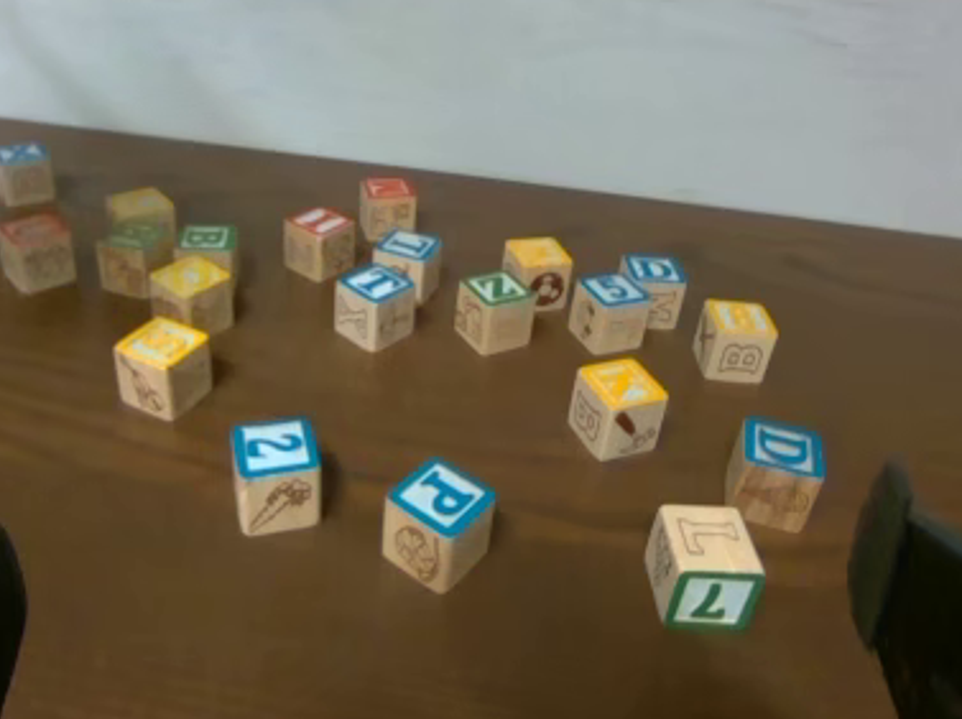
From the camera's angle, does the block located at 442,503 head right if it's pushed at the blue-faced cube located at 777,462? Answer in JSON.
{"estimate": "yes"}
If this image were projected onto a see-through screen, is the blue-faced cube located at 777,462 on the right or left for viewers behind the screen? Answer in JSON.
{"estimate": "left"}
